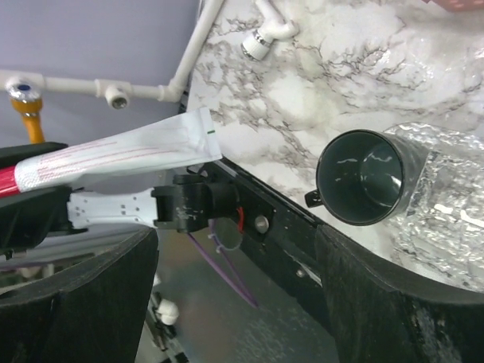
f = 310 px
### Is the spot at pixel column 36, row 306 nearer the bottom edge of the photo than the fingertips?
Yes.

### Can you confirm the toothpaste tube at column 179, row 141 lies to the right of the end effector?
No

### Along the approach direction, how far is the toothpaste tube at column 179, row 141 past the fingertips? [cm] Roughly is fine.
About 10 cm.

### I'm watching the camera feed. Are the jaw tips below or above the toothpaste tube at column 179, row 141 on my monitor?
Below.

